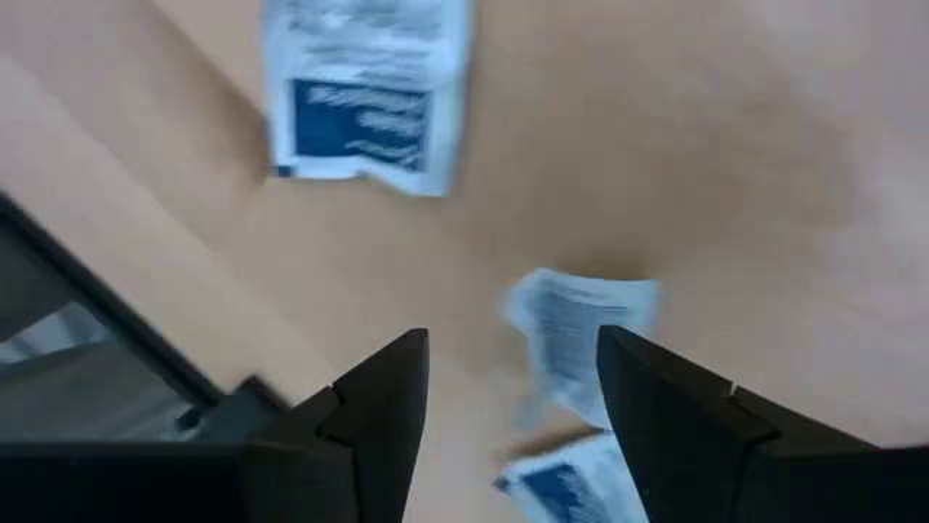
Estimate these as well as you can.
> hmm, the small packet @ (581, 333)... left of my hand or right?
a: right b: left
a
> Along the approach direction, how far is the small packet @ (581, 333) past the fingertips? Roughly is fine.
12 mm
